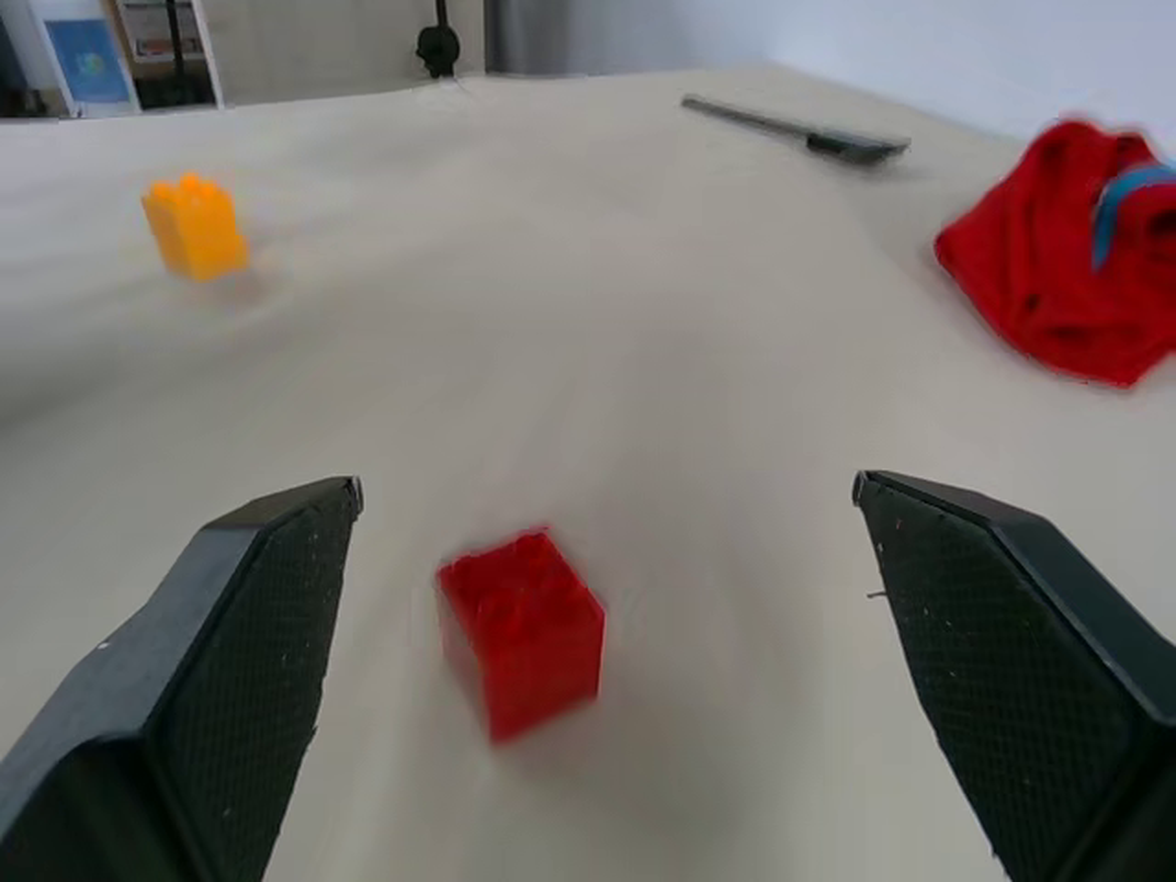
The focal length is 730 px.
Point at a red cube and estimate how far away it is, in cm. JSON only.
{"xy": [520, 616], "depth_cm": 16.5}
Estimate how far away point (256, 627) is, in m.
0.069
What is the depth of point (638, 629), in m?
0.207
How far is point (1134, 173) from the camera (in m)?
0.356
